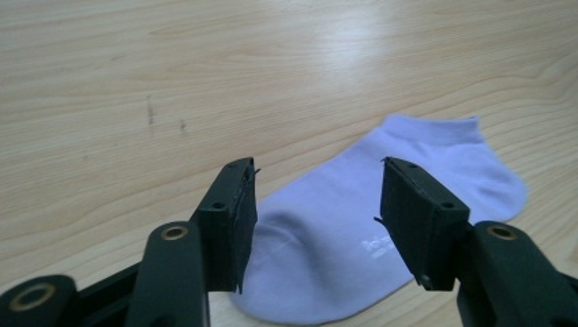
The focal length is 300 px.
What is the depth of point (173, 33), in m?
0.263
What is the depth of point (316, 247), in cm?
15.1
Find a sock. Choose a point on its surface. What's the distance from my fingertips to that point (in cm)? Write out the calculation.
Where the fingertips would meet: at (314, 183), depth ≈ 11.4 cm
Sock: at (326, 267), depth ≈ 14.7 cm
Forward = object depth - fingertip depth = 14.7 - 11.4 = 3.3 cm
Right of the fingertips ≈ 0.9 cm
Down from the fingertips ≈ 4.4 cm
Total distance = sqrt(forward^2 + right^2 + down^2) = sqrt(3.3^2 + 0.9^2 + 4.4^2) = 5.6 cm
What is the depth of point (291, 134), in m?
0.205
